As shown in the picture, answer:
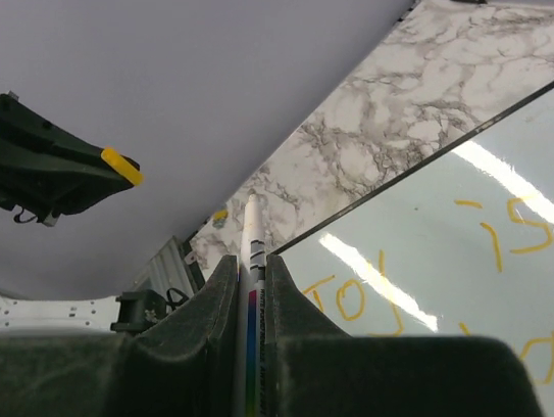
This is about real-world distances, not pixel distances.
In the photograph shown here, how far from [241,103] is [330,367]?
2.717ft

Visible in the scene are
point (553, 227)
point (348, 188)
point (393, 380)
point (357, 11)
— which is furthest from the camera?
point (357, 11)

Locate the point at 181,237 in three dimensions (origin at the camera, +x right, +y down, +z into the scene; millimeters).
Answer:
(-223, 67, 928)

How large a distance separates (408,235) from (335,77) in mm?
603

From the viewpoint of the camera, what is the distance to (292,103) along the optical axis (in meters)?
0.871

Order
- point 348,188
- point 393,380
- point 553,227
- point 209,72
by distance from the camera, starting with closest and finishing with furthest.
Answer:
point 393,380 < point 553,227 < point 348,188 < point 209,72

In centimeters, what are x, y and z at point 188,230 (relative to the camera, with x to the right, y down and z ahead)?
(-20.5, 5.1, 92.5)

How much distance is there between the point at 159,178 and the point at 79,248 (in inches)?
9.00

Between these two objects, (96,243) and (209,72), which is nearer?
(209,72)

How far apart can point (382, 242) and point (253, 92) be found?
54.4 cm

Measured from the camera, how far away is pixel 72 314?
57.9 centimetres

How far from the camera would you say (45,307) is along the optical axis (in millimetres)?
578

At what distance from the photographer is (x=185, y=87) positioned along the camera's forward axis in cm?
76.5

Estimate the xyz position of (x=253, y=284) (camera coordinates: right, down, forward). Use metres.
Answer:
(-0.007, 0.023, 0.122)

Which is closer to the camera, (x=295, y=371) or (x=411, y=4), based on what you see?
(x=295, y=371)

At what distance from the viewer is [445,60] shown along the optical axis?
2.231 feet

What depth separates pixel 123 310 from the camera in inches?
23.55

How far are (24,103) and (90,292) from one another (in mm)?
437

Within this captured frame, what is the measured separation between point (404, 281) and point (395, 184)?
0.295 feet

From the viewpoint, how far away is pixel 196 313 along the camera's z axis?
92 millimetres

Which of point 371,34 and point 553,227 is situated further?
point 371,34

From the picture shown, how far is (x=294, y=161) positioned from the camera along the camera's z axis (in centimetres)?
79.1

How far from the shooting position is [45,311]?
57.5 centimetres
